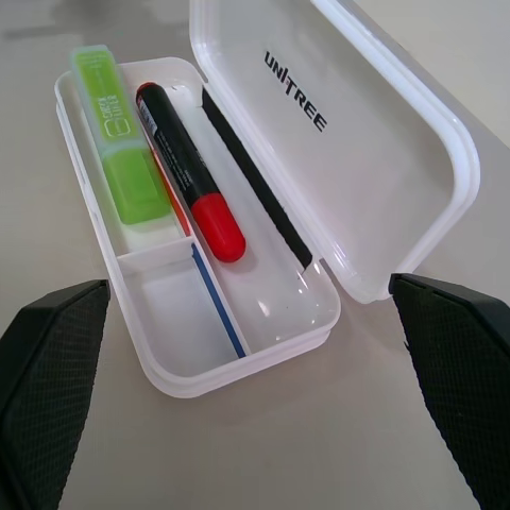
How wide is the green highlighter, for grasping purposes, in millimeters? Probably around 27 mm.
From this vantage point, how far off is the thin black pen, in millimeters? About 226 mm.
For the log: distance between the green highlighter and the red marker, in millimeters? approx 38 mm
